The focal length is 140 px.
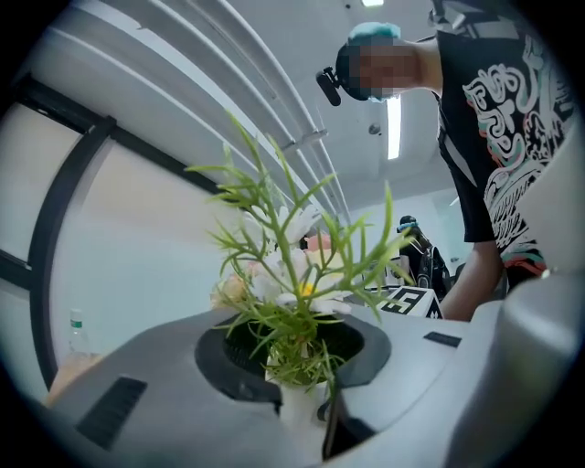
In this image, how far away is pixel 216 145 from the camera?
2.511ft

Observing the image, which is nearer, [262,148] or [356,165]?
[262,148]

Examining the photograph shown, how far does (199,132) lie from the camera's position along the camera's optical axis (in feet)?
2.16

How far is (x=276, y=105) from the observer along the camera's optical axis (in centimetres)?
74.5

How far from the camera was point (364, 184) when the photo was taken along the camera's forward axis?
11.008 ft

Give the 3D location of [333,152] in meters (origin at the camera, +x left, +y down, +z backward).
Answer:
(-0.835, -1.639, -2.543)

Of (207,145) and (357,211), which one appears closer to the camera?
(207,145)

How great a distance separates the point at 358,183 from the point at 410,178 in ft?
4.66

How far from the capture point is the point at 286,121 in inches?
33.98

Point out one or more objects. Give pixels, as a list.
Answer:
- green sprig [292,303]

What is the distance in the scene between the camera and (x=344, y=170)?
302.8 centimetres

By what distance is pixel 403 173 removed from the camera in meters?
2.92

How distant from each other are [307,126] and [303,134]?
73mm

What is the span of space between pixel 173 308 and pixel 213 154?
103.6 centimetres

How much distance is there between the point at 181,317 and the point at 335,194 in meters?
1.91

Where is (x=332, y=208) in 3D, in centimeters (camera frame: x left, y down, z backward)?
(-59.5, -34.4, -200.2)

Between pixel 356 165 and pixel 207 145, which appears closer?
pixel 207 145

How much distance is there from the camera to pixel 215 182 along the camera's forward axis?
1031 mm
